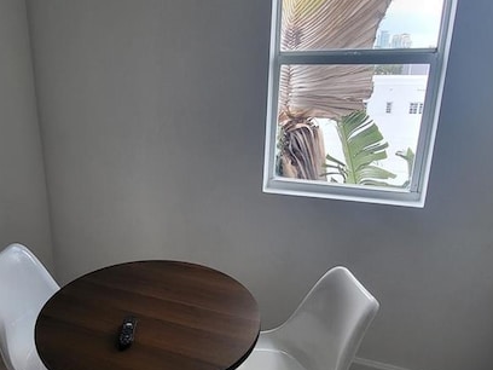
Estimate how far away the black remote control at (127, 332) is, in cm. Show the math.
Edge pixels: (129, 318), (123, 351)
Physical span parallel to the image plane ≈ 11.0 cm
Span in pixels = √((129 - 123)² + (351 - 318)²) = 34 px
Focal length ≈ 400 px
Distance from the camera = focal length × physical span / span in pixels = 400 × 11.0 / 34 = 129.4 cm
